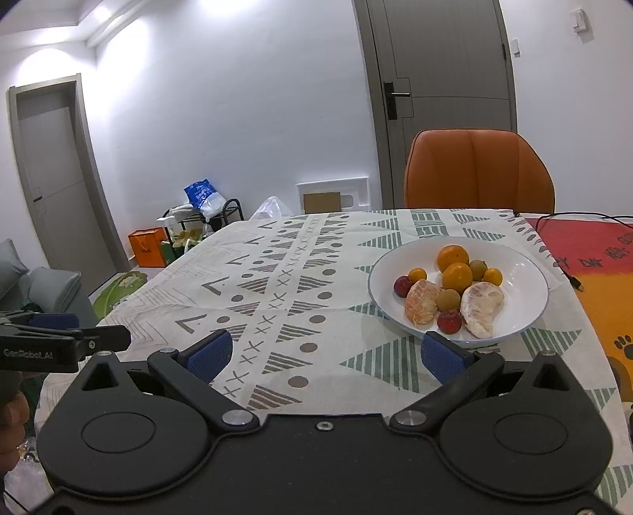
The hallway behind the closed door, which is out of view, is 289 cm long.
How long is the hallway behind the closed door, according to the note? 289 cm
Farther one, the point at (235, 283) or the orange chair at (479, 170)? The orange chair at (479, 170) is farther.
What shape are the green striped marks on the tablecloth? The green striped marks are triangles.
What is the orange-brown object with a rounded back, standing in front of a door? A chair
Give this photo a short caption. Robot gripper facing a dining table with fruit
